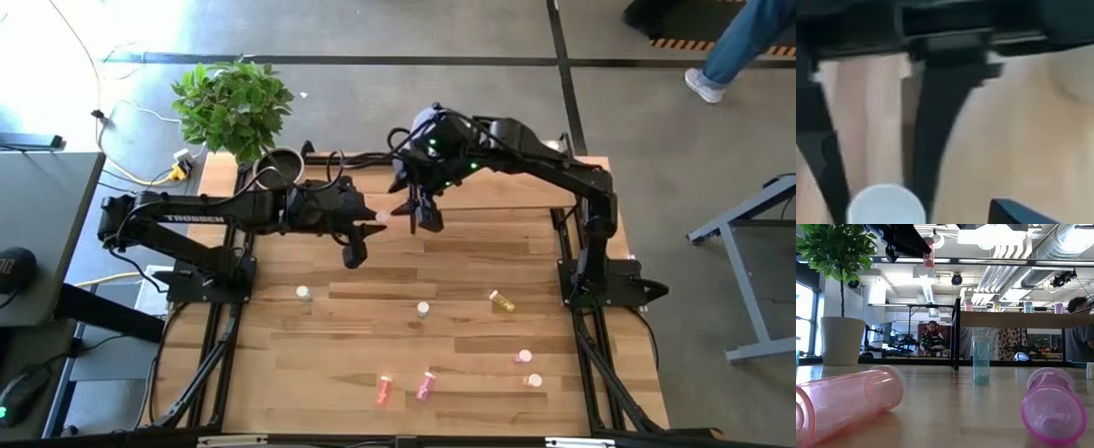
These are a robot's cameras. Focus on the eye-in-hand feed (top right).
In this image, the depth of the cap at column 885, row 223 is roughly 0.163m.
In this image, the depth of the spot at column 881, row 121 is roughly 0.502m.
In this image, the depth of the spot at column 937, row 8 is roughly 0.187m.
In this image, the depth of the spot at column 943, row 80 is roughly 0.184m.
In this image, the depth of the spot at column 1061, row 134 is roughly 0.525m.
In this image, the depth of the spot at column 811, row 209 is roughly 0.445m.
